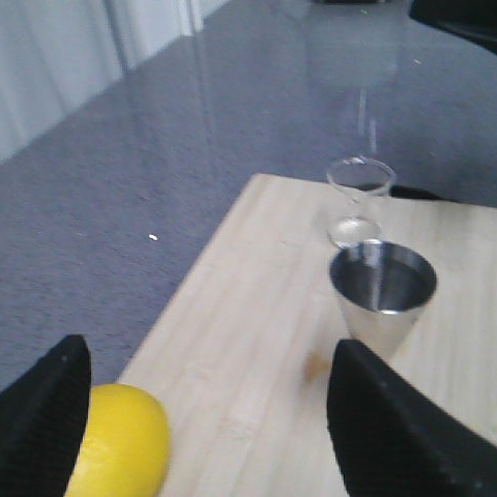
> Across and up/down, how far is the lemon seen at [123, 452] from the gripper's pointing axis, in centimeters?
Left 4.0 cm; down 11.3 cm
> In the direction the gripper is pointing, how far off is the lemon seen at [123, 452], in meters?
0.094 m
